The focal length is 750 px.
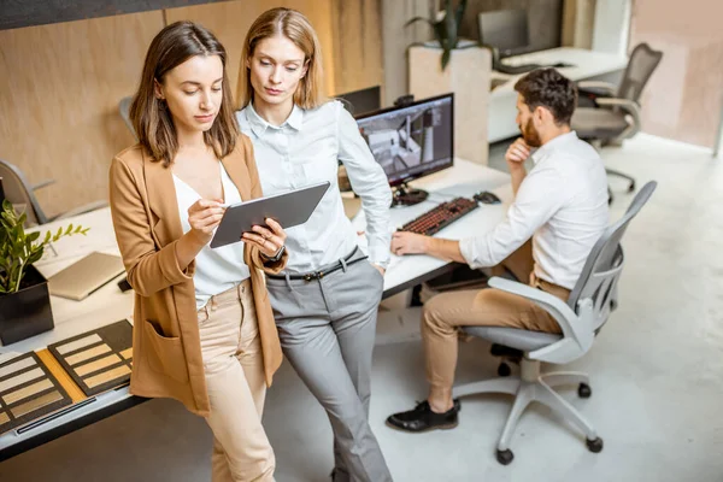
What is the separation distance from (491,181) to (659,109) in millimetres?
3144

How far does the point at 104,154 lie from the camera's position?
177 inches

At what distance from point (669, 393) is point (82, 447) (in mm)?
2234

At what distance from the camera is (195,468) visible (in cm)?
265

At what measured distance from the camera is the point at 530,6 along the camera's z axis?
5.91 m

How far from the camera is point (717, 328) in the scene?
3355 mm

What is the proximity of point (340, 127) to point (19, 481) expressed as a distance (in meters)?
1.71

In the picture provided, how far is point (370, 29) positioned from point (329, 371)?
240 centimetres

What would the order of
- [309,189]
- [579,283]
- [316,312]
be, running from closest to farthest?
[309,189] → [316,312] → [579,283]

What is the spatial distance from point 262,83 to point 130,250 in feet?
1.71

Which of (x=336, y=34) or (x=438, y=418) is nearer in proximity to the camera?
(x=438, y=418)

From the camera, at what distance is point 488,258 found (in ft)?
8.39

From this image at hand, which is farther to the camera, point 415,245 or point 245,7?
point 245,7

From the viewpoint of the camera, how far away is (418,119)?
3.05 meters

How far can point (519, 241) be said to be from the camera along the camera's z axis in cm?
252

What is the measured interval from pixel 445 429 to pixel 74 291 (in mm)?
1393

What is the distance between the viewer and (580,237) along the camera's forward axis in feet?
8.16

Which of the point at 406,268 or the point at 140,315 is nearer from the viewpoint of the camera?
the point at 140,315

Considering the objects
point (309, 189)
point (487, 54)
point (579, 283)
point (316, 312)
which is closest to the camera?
point (309, 189)

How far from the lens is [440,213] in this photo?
9.59ft

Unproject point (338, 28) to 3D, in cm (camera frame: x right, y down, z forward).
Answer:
(-13, -113, 402)

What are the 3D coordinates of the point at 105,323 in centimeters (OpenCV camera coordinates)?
(-77, 25, 227)

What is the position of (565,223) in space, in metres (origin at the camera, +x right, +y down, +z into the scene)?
(0.67, -0.06, 2.47)
